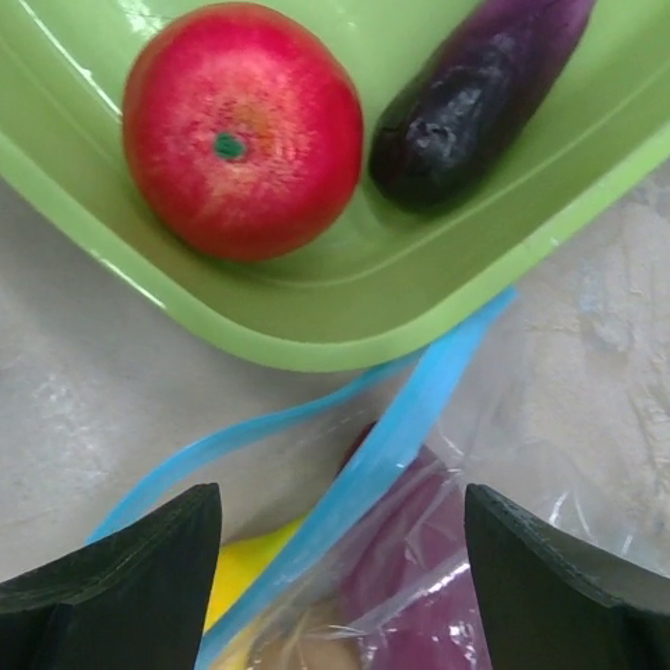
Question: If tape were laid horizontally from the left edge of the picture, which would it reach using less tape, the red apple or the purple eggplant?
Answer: the red apple

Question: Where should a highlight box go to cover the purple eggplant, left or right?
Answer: right

